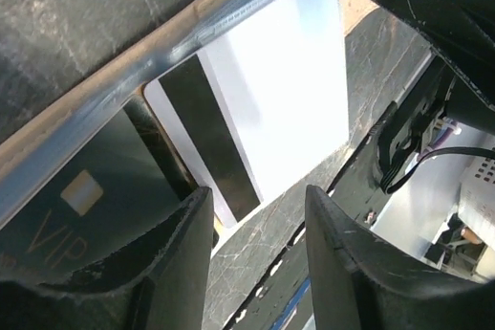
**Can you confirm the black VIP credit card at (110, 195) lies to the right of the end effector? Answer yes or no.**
no

